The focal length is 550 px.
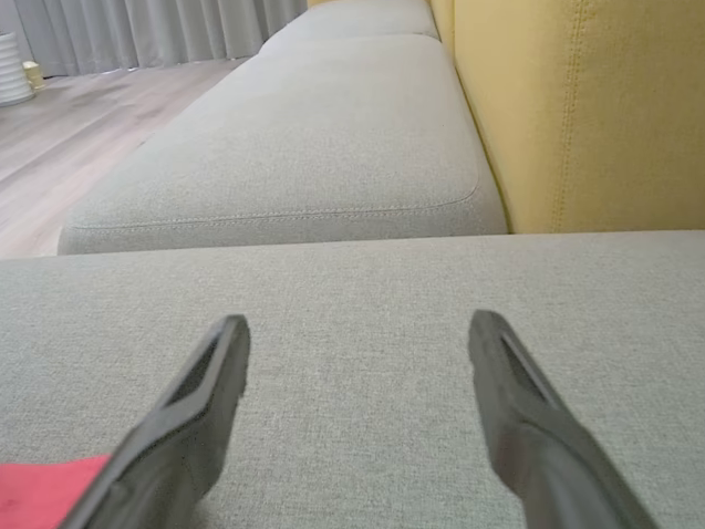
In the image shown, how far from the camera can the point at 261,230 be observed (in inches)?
24.88

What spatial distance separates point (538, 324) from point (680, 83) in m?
0.29

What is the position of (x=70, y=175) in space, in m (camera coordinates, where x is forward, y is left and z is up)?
(1.934, 1.004, 0.317)

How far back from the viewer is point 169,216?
2.146 ft

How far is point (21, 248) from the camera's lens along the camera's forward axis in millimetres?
1435

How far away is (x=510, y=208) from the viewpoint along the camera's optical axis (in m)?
0.67

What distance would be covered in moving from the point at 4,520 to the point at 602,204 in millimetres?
534

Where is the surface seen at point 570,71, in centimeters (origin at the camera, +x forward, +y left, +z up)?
(50.0, -19.8, 17.6)

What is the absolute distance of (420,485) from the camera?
9.41 inches

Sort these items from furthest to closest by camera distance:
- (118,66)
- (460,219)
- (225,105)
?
1. (118,66)
2. (225,105)
3. (460,219)

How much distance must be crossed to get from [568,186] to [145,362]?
0.43 metres

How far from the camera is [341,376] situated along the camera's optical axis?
30.2cm

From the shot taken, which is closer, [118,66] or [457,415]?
[457,415]

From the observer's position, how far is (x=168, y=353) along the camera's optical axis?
0.34 meters

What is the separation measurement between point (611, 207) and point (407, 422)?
0.38m

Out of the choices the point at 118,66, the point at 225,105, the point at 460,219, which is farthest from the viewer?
the point at 118,66

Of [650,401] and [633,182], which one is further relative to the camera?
[633,182]

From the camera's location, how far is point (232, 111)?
2.977 ft

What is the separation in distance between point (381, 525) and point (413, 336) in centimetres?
12.5

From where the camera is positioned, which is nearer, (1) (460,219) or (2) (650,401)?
(2) (650,401)

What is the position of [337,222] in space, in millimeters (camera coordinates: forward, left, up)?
(623, 18, 47)

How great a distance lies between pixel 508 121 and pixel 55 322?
536 millimetres

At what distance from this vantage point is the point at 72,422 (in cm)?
29.4
